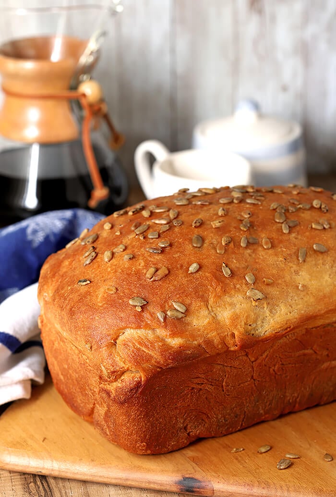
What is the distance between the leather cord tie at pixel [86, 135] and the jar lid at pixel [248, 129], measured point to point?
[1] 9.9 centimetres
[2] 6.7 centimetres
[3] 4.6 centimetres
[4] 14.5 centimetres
4
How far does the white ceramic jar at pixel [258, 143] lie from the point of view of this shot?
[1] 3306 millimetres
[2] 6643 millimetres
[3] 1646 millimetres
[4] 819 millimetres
4
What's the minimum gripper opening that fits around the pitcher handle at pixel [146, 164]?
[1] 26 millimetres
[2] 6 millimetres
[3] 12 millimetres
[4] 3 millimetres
1
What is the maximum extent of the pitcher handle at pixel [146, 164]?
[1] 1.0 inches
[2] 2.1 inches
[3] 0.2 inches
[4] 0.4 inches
2
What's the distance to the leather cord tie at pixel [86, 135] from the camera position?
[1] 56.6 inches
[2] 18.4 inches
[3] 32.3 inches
3
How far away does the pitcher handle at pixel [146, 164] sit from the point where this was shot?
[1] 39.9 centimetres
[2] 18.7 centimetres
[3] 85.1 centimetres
3
